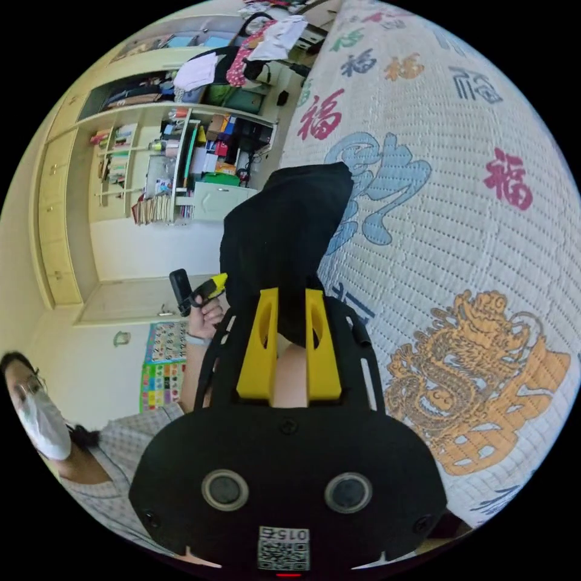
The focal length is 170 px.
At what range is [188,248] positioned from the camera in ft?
7.348

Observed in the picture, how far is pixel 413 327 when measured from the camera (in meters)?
0.137

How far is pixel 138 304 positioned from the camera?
1.720m

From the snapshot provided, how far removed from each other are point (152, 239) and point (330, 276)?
106.67 inches

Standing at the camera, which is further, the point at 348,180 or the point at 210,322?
the point at 210,322

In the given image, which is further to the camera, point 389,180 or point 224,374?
point 389,180

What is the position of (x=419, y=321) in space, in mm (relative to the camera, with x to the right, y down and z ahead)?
(120, 26, 132)

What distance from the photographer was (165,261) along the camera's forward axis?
214.2 cm

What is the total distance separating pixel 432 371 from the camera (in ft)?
0.384

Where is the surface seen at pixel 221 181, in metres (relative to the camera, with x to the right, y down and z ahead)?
(-0.842, -1.346, 1.685)

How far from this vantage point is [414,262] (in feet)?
0.442

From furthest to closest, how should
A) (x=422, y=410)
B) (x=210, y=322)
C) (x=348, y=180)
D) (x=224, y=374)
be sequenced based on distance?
(x=210, y=322) → (x=348, y=180) → (x=422, y=410) → (x=224, y=374)

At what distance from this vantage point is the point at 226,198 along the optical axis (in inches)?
67.47

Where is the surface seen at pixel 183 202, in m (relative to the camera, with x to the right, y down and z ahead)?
(-1.224, -1.023, 1.526)

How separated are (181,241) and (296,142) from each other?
2.504 m

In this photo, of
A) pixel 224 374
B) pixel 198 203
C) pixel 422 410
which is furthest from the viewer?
pixel 198 203

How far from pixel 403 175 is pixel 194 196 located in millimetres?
2076

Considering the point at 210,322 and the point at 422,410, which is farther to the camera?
the point at 210,322

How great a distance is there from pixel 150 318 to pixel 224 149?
225.2cm

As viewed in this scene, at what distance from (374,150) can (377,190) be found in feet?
0.190

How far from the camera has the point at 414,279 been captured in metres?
0.136

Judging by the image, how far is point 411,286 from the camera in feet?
0.457
